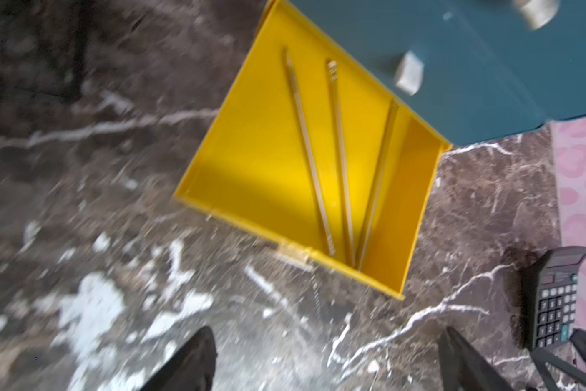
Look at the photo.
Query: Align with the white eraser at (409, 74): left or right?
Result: Pretty sure it's right.
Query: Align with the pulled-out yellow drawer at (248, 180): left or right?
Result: Pretty sure it's left.
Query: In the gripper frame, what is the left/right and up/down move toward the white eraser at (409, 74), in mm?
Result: Move the gripper 53 mm to the right and 65 mm up.
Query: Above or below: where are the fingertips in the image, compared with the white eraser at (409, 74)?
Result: The fingertips appear below the white eraser at (409, 74) in the image.
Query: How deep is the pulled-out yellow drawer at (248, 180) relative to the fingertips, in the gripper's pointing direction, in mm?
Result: Estimated 155 mm.
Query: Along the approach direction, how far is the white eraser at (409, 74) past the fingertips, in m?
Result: About 0.129 m, forward only.
